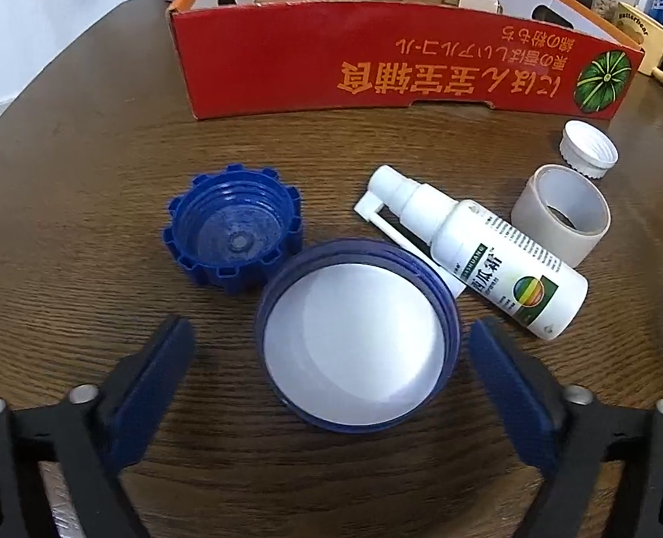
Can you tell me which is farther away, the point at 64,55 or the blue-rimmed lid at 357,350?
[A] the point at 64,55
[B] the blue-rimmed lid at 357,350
[A]
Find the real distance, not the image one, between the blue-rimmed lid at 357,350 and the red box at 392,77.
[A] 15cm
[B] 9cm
[A]
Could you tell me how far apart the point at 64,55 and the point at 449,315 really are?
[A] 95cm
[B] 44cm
[B]
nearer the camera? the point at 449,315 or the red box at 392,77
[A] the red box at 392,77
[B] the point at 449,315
[B]
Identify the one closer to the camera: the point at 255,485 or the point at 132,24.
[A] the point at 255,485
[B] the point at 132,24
[A]
